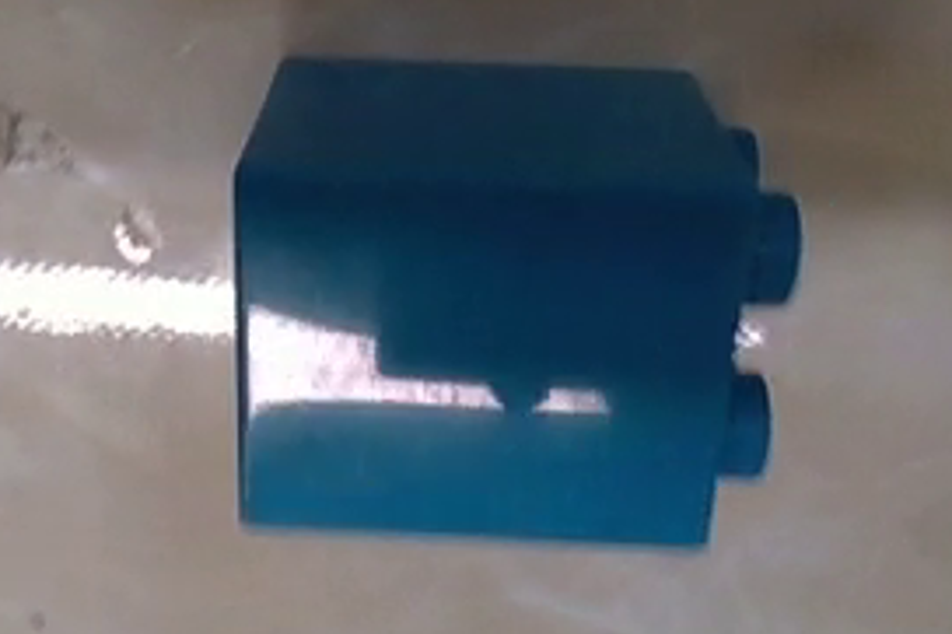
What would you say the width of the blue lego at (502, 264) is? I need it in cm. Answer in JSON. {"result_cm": 4}
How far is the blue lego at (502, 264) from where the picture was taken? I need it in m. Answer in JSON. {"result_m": 0.10}
